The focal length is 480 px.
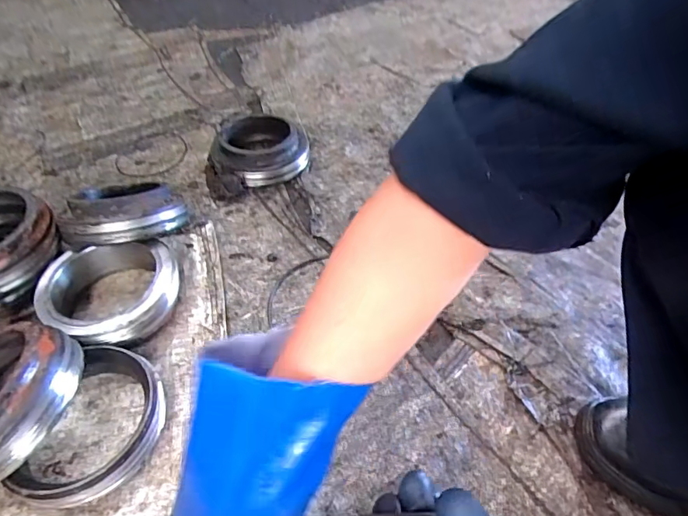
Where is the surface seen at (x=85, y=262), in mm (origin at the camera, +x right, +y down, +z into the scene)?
(-326, 5, 611)

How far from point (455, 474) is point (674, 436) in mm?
202

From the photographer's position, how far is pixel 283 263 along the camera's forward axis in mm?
653

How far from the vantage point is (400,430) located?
49.6 cm

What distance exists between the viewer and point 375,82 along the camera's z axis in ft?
3.294

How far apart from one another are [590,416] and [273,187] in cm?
52.3

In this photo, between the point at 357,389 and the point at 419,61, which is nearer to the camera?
the point at 357,389

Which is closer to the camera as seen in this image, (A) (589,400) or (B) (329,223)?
(A) (589,400)

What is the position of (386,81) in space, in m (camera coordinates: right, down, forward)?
(0.089, -0.369, 1.011)

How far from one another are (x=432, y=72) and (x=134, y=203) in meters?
0.689

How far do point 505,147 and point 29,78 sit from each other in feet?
3.886

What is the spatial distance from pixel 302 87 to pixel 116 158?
39.1cm

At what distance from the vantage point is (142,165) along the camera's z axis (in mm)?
819

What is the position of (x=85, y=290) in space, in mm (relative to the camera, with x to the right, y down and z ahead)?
(-339, 42, 634)

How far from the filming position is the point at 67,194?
0.762 metres

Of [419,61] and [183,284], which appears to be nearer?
[183,284]

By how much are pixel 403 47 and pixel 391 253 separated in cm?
97.0

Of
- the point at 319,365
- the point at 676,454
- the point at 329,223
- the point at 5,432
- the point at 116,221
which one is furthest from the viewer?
the point at 329,223

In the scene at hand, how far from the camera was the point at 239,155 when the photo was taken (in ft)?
2.423

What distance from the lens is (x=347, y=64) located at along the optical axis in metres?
1.071

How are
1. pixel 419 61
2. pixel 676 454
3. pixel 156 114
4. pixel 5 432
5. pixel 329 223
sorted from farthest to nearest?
pixel 419 61 → pixel 156 114 → pixel 329 223 → pixel 5 432 → pixel 676 454

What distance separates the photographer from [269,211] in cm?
72.5

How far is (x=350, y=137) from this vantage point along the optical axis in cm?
85.3
